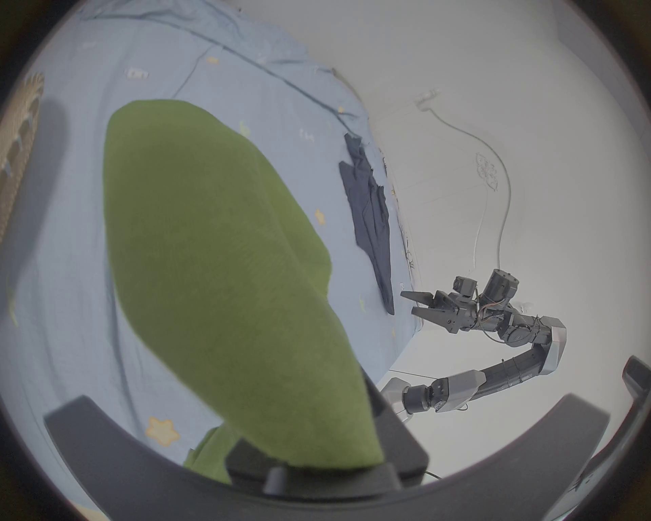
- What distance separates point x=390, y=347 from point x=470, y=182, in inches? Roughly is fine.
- Taking depth into account, point x=390, y=347 and point x=470, y=182 are 35 inches apart.
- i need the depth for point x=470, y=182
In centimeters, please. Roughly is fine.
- Relative to the camera, point x=470, y=182 sits at a depth of 70 centimeters.
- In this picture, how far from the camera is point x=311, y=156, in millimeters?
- From where the picture was taken, point x=311, y=156 is about 408 millimeters away.
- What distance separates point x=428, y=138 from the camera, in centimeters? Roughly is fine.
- In this image, the depth of point x=428, y=138 is roughly 83 centimeters.
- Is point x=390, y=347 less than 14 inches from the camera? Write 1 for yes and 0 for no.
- 0
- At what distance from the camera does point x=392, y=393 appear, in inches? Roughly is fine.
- The range from the camera to point x=392, y=393 is 17 inches.
